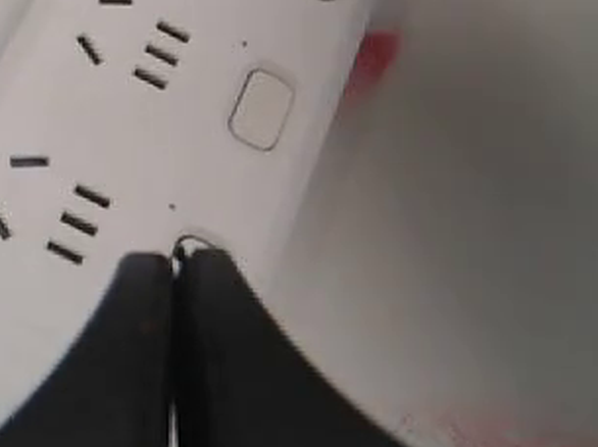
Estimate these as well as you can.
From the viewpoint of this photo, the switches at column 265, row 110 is 227 millimeters away.
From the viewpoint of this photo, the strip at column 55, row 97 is 208 millimeters away.
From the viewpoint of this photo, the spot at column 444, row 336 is 258 millimeters away.
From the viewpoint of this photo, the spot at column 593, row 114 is 298 millimeters away.
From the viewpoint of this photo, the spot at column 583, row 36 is 306 millimeters away.
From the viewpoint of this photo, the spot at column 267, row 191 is 221 millimeters away.
